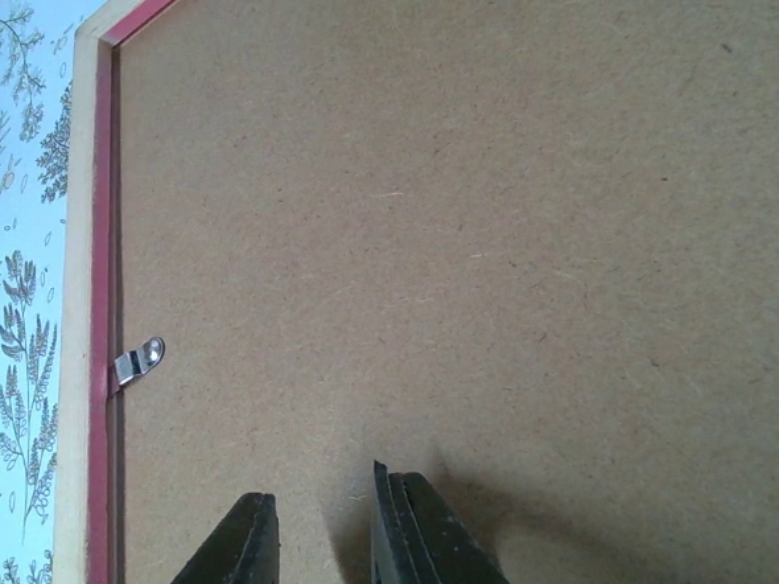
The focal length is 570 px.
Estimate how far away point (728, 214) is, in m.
0.088
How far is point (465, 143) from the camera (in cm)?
11.8
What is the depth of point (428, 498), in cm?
8.1
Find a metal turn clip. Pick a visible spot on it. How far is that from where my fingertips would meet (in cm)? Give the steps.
Where the fingertips would meet: at (328, 524), depth ≈ 9.5 cm
Metal turn clip: at (134, 364), depth ≈ 15.9 cm
Ahead = object depth - fingertip depth = 15.9 - 9.5 = 6.4 cm
Right of the fingertips ≈ -5.3 cm
Down from the fingertips ≈ -2.2 cm
Distance = √(ahead² + right² + down²) = √(6.4² + (-5.3)² + (-2.2)²) = 8.6 cm
